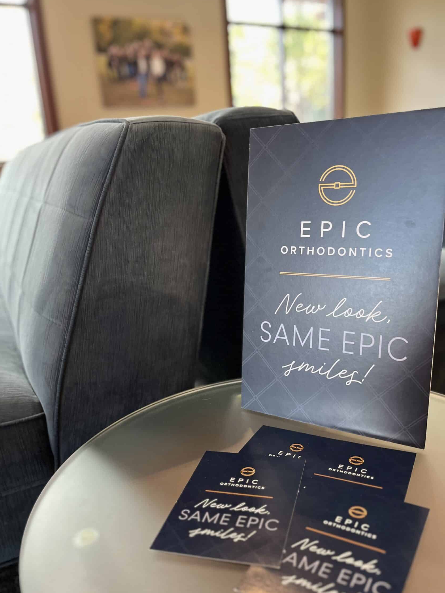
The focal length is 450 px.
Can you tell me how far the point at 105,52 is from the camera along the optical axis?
166 inches

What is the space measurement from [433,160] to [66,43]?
14.7 ft

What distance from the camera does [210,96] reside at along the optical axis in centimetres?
475

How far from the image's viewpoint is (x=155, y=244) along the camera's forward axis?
0.73 metres

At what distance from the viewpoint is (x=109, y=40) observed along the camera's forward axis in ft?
13.8

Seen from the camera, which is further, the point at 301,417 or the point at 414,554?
the point at 301,417

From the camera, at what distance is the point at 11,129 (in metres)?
4.08

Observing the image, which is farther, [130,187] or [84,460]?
[130,187]

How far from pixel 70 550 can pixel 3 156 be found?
4373 millimetres

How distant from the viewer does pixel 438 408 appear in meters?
0.58

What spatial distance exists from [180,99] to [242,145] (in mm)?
4147

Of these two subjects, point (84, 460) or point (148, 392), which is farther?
point (148, 392)

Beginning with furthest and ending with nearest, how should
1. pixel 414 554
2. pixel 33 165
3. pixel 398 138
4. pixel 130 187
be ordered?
pixel 33 165, pixel 130 187, pixel 398 138, pixel 414 554

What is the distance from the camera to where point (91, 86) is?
424 centimetres

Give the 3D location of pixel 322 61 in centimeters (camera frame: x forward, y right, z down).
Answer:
(551, 119, -281)

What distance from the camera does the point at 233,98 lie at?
4.97 meters

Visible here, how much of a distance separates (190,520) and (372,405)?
0.75 ft

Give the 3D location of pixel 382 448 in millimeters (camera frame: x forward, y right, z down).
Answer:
(485, 174, 165)

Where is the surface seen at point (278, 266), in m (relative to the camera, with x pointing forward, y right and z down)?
(0.54, 0.07, -0.04)

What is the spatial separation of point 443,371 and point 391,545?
1.04m

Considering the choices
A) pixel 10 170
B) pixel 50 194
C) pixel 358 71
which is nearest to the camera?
pixel 50 194

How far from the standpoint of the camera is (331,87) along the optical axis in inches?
223

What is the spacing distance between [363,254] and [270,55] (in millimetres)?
5373
